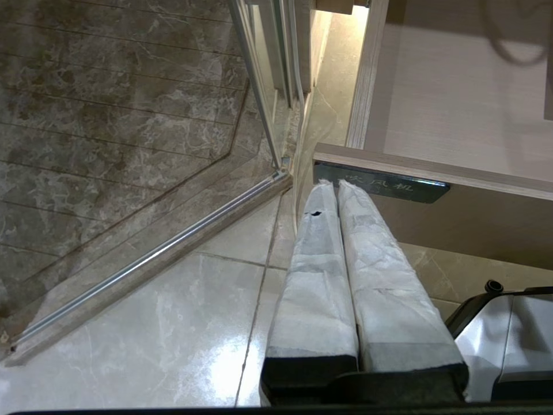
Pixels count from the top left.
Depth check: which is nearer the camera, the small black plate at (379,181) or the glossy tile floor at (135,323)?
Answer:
It looks like the small black plate is nearer.
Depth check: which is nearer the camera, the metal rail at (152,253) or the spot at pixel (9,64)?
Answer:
It looks like the metal rail at (152,253) is nearer.
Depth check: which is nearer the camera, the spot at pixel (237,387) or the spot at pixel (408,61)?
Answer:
It looks like the spot at pixel (408,61) is nearer.
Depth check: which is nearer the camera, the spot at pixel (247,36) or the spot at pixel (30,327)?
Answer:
It looks like the spot at pixel (247,36) is nearer.
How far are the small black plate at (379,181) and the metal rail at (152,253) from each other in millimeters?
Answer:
Estimated: 517mm.
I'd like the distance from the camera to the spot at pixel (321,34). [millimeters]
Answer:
Its depth is about 712mm.
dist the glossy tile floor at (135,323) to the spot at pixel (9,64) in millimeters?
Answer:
Straight line: 627mm.
